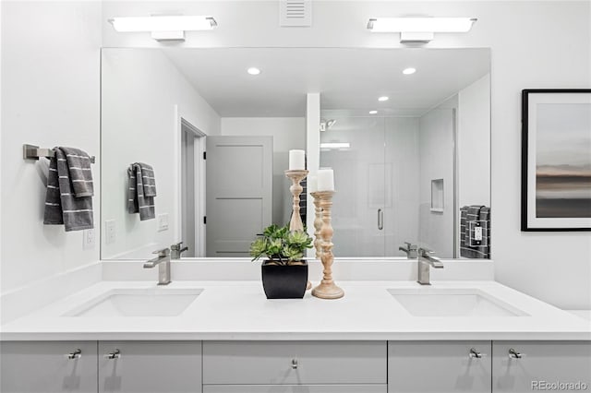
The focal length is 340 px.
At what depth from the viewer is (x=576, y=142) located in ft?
5.64

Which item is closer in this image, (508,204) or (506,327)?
(506,327)

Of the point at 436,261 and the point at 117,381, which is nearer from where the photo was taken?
the point at 117,381

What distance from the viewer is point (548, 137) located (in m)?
1.72

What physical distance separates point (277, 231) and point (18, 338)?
952 millimetres

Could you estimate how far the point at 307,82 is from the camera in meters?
1.76

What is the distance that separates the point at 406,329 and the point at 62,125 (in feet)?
5.23

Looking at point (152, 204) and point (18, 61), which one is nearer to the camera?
point (18, 61)

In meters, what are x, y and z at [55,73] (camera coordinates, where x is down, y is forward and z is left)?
(-0.51, 1.40, 1.00)

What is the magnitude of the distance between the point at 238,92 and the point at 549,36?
163 centimetres

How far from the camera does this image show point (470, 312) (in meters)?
1.58

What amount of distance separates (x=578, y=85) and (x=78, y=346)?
251 centimetres

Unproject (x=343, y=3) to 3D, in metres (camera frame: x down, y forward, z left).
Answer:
(-1.00, 1.74, -0.25)

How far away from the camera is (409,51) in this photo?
68.7 inches

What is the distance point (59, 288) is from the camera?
55.2 inches

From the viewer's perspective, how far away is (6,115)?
3.81ft

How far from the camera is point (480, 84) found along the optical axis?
1.75 meters

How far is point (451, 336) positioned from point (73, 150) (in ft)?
5.17

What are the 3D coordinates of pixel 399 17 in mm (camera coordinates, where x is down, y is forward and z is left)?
(-905, 1698, -526)

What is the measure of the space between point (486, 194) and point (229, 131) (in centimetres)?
138

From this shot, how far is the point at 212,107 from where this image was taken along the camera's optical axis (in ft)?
5.78
